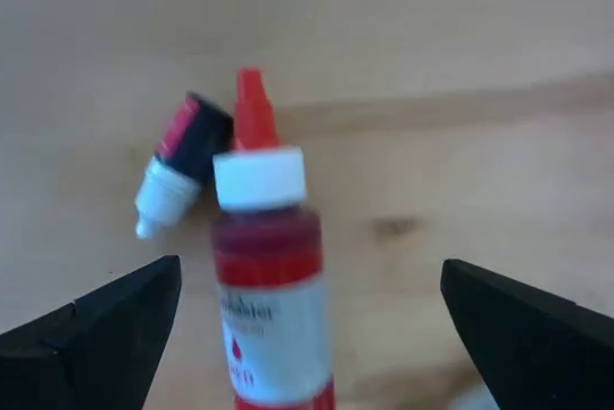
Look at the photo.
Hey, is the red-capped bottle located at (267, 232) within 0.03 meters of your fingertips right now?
Yes.
